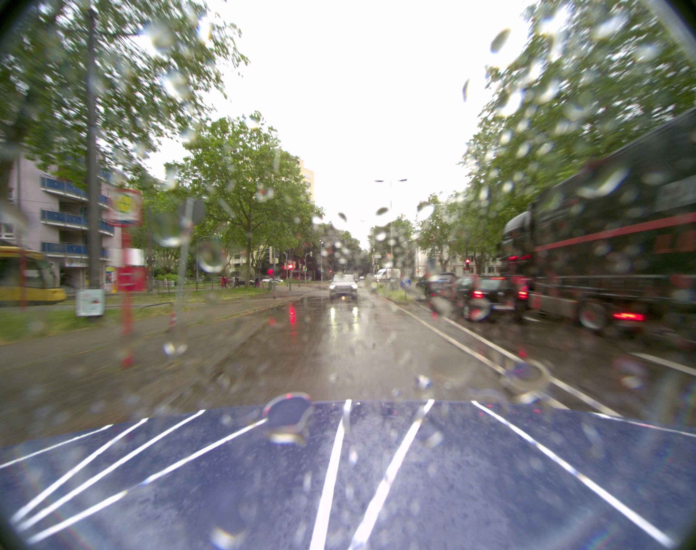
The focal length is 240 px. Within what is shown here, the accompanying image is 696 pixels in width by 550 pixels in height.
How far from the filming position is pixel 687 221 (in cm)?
392

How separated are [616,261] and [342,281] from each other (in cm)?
1219

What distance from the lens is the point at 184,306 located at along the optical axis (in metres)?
13.7

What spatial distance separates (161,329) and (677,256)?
40.6 ft

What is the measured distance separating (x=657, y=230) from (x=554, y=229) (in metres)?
2.77

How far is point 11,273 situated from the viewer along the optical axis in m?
10.8

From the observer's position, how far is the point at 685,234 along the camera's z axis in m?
3.75

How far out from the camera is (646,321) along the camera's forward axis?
4922mm

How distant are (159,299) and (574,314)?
22912mm

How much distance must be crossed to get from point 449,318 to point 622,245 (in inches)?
177

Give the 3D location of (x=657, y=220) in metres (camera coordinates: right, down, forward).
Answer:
(5.45, -1.01, 4.32)

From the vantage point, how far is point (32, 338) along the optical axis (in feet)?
21.3

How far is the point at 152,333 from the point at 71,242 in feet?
88.2

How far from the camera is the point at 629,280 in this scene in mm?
5016

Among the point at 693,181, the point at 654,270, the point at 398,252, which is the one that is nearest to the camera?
the point at 693,181

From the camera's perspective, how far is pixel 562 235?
6779 millimetres

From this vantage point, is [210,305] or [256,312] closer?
[256,312]

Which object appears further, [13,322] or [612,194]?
[13,322]

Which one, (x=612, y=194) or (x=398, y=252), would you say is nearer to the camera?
(x=612, y=194)

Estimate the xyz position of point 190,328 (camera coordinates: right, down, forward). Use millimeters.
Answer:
(-5160, 1651, 7951)

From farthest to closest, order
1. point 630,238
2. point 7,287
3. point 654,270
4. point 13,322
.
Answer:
point 7,287
point 13,322
point 630,238
point 654,270

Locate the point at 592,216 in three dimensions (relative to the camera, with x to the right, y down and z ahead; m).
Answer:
(5.68, -1.44, 5.72)

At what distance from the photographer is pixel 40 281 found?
11612 millimetres
